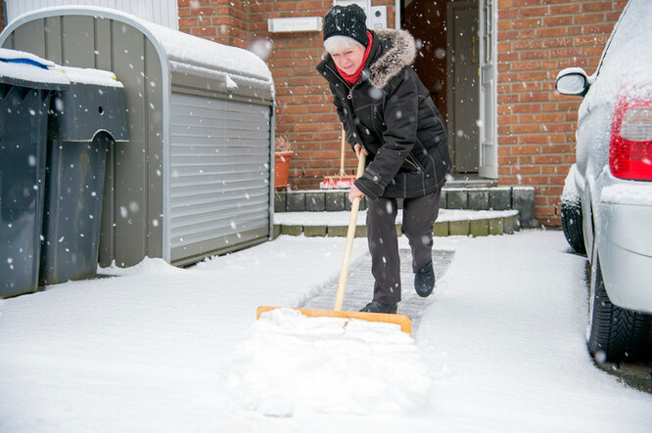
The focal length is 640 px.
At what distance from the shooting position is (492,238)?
17.6 feet

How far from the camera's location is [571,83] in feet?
10.3

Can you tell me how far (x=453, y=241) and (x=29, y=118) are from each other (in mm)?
3253

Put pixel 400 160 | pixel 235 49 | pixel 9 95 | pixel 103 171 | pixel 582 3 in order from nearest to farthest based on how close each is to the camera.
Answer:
pixel 400 160 < pixel 9 95 < pixel 103 171 < pixel 235 49 < pixel 582 3

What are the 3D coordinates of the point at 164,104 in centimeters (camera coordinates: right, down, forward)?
(-97, -68, 388)

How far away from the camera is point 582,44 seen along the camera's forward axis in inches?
233

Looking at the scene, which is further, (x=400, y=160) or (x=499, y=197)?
(x=499, y=197)

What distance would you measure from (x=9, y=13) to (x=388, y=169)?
6789 millimetres

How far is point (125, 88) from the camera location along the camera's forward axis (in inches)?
156

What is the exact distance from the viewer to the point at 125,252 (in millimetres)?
4004

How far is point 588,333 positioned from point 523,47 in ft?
13.5

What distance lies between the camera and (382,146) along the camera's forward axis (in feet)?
9.68

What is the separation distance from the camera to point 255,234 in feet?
17.1

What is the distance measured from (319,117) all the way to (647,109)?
493 cm

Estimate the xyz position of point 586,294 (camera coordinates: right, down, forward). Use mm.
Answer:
(1394, 418, 3441)

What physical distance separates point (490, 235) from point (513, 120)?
129 centimetres

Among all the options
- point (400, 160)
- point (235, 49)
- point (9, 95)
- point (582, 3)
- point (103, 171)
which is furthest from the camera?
point (582, 3)

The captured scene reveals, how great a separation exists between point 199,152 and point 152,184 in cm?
50

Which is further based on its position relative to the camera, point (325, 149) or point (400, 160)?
point (325, 149)

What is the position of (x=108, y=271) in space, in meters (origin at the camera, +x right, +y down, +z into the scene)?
(-1.35, 0.34, 4.00)

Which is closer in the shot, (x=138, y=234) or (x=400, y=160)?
(x=400, y=160)

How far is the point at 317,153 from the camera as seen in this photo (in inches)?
265

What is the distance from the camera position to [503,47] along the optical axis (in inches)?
238
